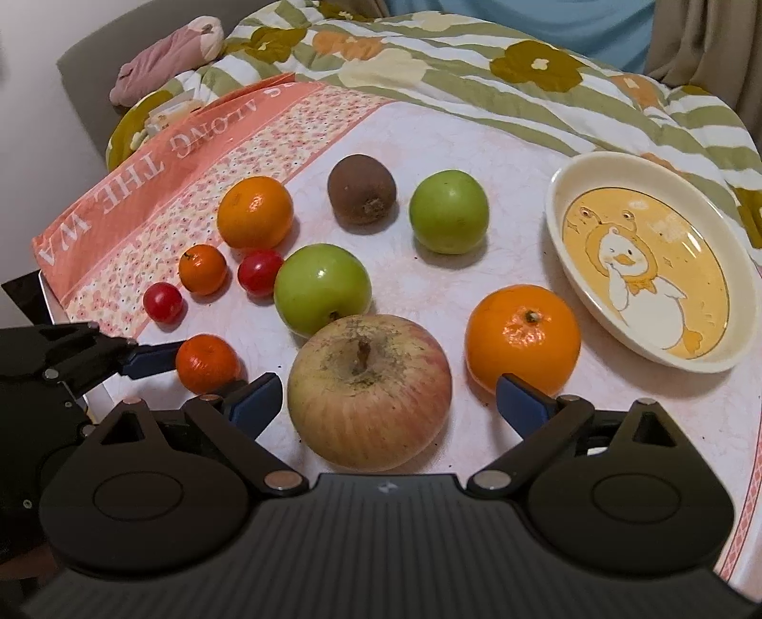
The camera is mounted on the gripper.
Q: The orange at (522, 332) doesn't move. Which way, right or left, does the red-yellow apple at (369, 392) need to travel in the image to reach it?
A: right
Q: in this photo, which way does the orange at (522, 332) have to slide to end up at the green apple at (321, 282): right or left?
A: left
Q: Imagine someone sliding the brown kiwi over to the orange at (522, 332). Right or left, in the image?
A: right
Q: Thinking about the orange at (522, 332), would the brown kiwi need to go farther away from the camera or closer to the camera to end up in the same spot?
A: closer
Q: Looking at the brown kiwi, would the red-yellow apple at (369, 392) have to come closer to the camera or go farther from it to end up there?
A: farther
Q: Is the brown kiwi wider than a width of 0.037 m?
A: yes
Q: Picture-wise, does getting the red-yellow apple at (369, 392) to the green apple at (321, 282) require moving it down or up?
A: up
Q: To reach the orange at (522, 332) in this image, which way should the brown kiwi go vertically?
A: down
